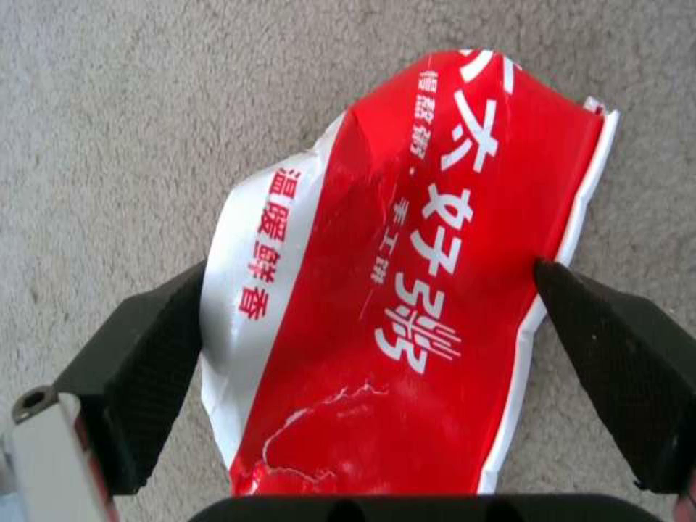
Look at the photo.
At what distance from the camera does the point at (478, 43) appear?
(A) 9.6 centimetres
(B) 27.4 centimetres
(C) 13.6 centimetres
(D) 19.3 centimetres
C
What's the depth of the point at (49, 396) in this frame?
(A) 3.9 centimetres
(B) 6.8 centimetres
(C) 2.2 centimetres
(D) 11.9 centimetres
B
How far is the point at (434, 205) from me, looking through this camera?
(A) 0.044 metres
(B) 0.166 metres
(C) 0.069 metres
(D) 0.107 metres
D
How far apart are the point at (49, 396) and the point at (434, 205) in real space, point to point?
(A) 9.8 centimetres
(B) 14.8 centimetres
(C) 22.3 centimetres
A
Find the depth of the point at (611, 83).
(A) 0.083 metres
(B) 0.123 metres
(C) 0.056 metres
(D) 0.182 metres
B
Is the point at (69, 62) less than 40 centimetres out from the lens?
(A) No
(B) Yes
B
